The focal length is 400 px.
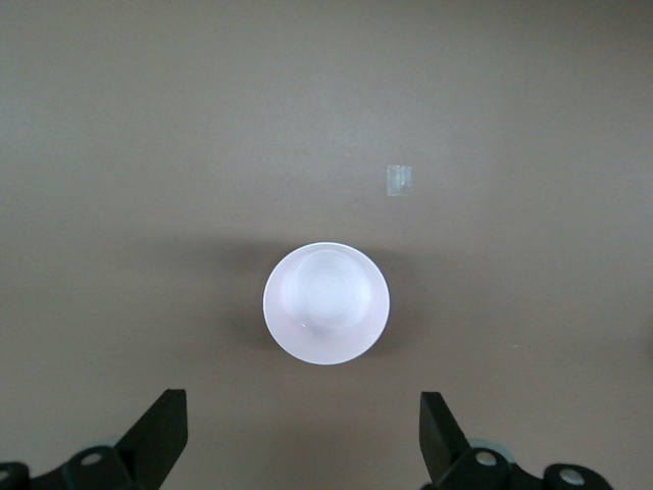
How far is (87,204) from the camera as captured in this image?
1.314 ft

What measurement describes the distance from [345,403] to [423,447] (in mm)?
310

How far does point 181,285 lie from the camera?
415 mm

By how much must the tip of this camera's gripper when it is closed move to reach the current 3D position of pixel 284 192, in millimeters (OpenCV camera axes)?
(-36, -120, 239)

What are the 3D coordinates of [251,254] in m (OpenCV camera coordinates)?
(-0.081, 0.005, 0.412)

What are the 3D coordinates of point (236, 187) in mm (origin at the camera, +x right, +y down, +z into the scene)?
(-95, -63, 401)

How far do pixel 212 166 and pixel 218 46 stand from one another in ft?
0.379

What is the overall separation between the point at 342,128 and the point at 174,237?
20.4 centimetres

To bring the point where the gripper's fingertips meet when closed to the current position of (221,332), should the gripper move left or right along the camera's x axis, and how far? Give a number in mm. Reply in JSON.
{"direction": "left", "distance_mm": 105}

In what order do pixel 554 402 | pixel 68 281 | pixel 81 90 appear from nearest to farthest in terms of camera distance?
1. pixel 81 90
2. pixel 68 281
3. pixel 554 402

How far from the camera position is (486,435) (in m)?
0.444

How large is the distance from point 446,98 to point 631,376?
368 mm

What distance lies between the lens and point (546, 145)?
400 millimetres

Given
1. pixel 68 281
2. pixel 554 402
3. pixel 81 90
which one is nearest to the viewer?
pixel 81 90

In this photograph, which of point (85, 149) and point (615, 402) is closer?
point (85, 149)

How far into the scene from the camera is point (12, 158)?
0.393 m

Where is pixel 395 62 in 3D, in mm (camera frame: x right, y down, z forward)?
(64, -183, 386)

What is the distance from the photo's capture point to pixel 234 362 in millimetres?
428

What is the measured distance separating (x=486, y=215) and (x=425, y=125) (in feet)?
0.368

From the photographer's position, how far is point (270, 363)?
429 mm

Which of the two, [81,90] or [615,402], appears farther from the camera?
[615,402]

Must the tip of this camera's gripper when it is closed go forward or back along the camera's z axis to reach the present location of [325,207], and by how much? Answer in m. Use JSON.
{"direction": "forward", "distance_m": 0.242}

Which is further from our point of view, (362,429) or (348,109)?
(362,429)

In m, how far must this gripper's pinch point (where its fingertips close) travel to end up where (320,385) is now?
0.283

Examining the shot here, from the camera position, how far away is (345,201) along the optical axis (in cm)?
40.5

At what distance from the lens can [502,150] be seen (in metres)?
0.400

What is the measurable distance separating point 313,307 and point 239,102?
0.221 meters
